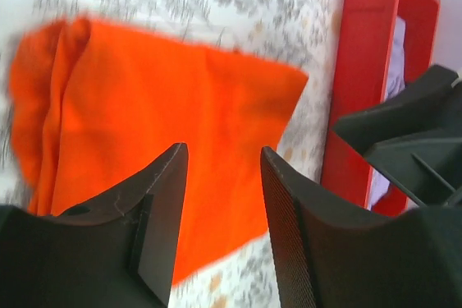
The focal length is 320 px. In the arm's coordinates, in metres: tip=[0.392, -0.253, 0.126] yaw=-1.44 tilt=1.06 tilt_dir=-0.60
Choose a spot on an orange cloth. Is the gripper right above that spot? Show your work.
Orange cloth: pixel (105, 94)
Spot straight below the gripper: (123, 128)
Offset right in the picture ≈ -0.009 m
Offset up in the picture ≈ 0.021 m
Picture right, in the arm's axes = (cos(yaw), sin(yaw)) = (cos(-1.44), sin(-1.44)) = (0.130, -0.991)
Picture up, in the arm's axes = (-sin(yaw), cos(yaw)) = (0.991, 0.130)
Move = offset right · picture right + offset up · picture up = -0.009 · (0.130, -0.991) + 0.021 · (0.991, 0.130) = (0.020, 0.012) m
New position = tip + move = (0.392, -0.253) + (0.020, 0.012) = (0.412, -0.241) m
Length of the move = √(0.020² + 0.012²) = 0.023 m
Lined up (within 0.02 m)? 0.023 ≥ 0.02, so no
